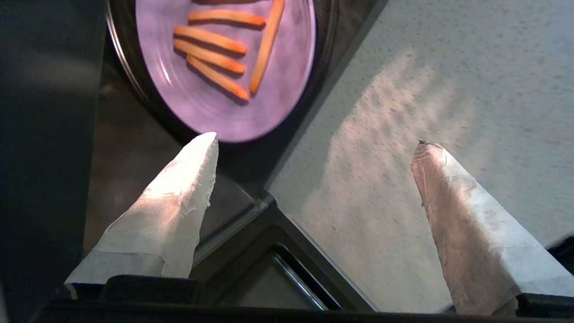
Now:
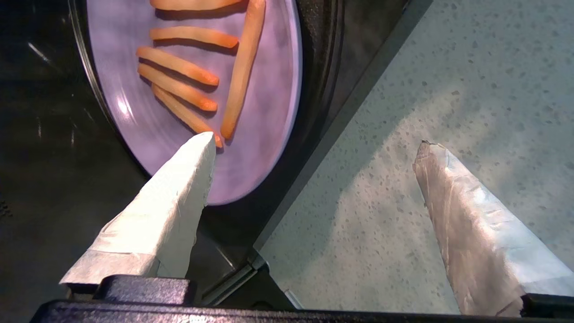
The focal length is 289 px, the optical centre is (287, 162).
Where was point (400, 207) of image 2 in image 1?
[375, 140]
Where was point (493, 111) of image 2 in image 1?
[433, 66]
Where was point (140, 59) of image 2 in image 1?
[175, 35]
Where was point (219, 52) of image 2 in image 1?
[248, 28]
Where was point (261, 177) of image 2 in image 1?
[286, 113]
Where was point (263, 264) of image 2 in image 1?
[272, 200]
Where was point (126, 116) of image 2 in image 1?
[164, 82]
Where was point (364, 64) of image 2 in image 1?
[352, 34]
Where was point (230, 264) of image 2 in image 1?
[249, 196]
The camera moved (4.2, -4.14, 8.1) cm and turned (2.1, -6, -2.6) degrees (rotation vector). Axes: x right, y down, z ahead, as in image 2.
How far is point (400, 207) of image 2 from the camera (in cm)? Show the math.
Same point in image 1: (375, 140)
Lens distortion: small
Corrected for the turn = (375, 140) rotated by (-2.1, 6, 2.6) degrees = (410, 155)
Disparity in y = 155 - 207 = -52 px
Pixels from centre = 155 - 162 = -7 px
Depth = (focal length * move down - pixels from centre * move ahead) / disparity = (289 * (-4.14) - (-7) * 8.1) / (-52) = (-1196.46 - (-56.7)) / (-52) = -1139.76 / (-52) = 21.9 cm
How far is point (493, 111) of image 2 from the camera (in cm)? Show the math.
Same point in image 1: (433, 66)
Lens distortion: small
Corrected for the turn = (433, 66) rotated by (-2.1, 6, 2.6) degrees = (476, 80)
Disparity in y = 80 - 111 = -31 px
Pixels from centre = 80 - 162 = -82 px
Depth = (focal length * move down - pixels from centre * move ahead) / disparity = (289 * (-4.14) - (-82) * 8.1) / (-31) = (-1196.46 - (-664.2)) / (-31) = -532.26 / (-31) = 17.2 cm
